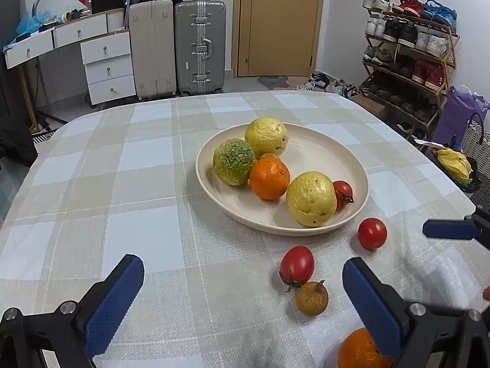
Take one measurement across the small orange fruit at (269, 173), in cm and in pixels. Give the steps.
Physical size: about 4.1 cm
Edges: (269, 157), (269, 199)
Size in the image = 199 - 157 = 42 px
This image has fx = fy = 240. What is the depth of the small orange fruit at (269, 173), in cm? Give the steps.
Depth = focal length * physical size / size in the image = 240 * 4.1 / 42 = 23.4 cm
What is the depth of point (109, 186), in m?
0.25
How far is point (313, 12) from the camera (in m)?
1.80
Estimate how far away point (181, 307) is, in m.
0.16
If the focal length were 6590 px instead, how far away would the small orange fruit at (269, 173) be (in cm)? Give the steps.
Depth = focal length * physical size / size in the image = 6590 * 4.1 / 42 = 643.3 cm
